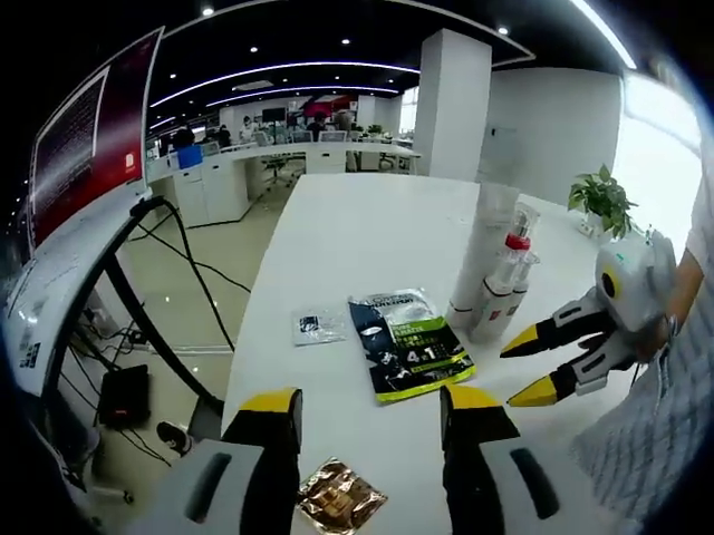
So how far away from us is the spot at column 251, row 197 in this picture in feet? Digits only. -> 7.9
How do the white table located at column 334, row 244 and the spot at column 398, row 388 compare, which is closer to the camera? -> spot at column 398, row 388
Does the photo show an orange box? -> no
